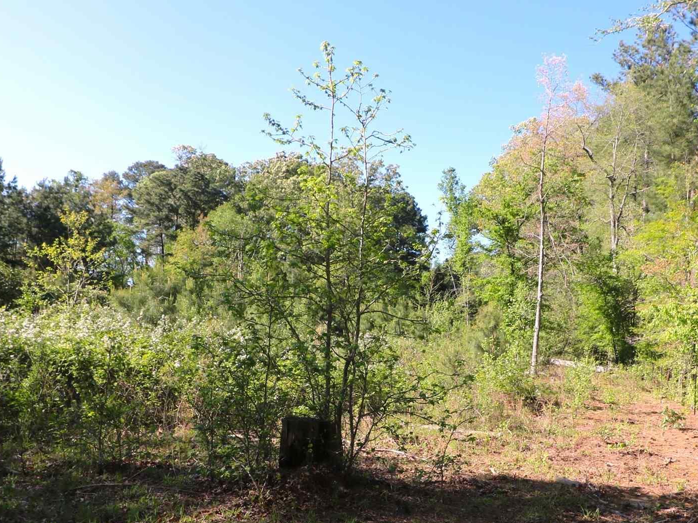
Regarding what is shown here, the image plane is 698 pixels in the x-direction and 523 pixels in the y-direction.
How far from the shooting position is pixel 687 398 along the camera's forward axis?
40.6 ft

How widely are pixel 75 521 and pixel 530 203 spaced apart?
16010 millimetres

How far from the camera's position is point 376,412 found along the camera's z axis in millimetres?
6144

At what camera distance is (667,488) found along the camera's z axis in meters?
6.80

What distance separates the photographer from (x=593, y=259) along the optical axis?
20351 mm

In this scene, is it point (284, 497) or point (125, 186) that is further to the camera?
point (125, 186)

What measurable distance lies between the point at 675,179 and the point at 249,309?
21390mm

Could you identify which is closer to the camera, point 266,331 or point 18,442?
point 266,331

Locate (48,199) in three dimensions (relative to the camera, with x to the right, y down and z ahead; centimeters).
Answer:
(-1739, -354, 4119)

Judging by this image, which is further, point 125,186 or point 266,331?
point 125,186

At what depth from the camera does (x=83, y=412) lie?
317 inches

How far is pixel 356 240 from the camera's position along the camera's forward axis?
5.98 meters

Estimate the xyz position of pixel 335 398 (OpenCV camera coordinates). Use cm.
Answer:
(-9, 133, 620)

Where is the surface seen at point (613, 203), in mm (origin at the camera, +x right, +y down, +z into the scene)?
(11732, -2523, 26986)

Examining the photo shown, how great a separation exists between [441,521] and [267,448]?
1795mm

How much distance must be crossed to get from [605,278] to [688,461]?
1273 cm

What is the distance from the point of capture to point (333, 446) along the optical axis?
20.4 ft

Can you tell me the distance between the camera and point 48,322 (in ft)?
33.4

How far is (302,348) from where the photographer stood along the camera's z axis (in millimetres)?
6034

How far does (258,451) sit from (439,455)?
7.79 feet

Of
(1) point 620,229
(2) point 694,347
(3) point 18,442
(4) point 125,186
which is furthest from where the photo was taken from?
(4) point 125,186

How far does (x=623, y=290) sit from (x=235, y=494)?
1764cm

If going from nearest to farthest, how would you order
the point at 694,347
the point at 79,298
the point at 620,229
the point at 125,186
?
the point at 694,347 < the point at 79,298 < the point at 620,229 < the point at 125,186
